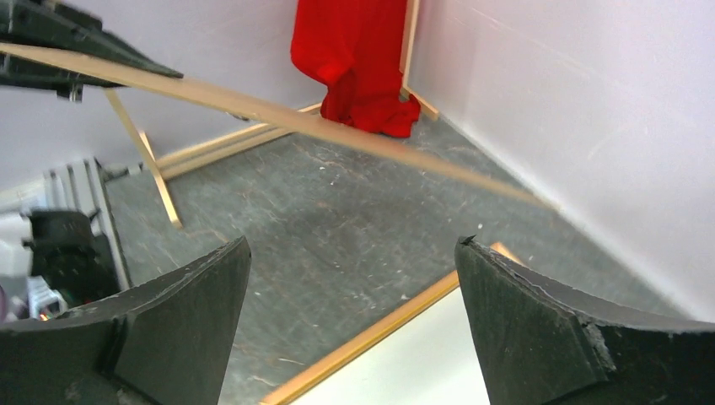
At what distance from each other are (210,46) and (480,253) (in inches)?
29.78

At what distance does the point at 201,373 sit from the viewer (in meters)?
0.102

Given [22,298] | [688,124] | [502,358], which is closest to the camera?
[502,358]

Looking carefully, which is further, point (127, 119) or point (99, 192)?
point (99, 192)

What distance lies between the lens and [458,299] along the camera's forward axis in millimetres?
561

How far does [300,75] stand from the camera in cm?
87.3

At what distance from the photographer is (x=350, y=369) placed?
1.613 feet

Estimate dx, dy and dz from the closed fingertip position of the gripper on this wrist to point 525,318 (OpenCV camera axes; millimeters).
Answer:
(43, 11, -61)

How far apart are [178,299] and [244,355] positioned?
1.538 feet

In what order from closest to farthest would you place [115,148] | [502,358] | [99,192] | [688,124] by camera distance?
[502,358] < [688,124] < [99,192] < [115,148]

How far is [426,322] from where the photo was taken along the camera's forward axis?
0.537 metres

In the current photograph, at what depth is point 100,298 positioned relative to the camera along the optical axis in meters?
0.536

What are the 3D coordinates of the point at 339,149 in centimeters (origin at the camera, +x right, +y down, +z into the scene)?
(-3.5, -11.5, 77.6)

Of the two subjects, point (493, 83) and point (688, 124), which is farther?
point (493, 83)

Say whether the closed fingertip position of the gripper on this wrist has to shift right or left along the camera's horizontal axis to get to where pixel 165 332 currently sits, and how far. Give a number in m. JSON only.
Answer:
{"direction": "left", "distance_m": 0.042}

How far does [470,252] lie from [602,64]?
577 mm

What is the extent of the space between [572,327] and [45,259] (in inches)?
22.50

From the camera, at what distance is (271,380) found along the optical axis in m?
0.484

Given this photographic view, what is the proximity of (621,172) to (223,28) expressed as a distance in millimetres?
759

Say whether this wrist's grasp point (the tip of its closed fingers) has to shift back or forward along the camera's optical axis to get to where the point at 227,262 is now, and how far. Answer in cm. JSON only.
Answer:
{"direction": "back", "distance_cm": 2.8}

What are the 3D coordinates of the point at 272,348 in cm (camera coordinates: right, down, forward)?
(-11.7, 20.4, 51.1)

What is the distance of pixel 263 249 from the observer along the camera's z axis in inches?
24.19

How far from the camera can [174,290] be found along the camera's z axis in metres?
0.089

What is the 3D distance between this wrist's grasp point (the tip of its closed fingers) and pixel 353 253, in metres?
0.468

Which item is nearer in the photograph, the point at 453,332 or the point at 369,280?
the point at 453,332

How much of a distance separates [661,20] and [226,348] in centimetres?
62.9

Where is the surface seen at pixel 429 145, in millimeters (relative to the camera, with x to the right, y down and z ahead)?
(160, -127, 791)
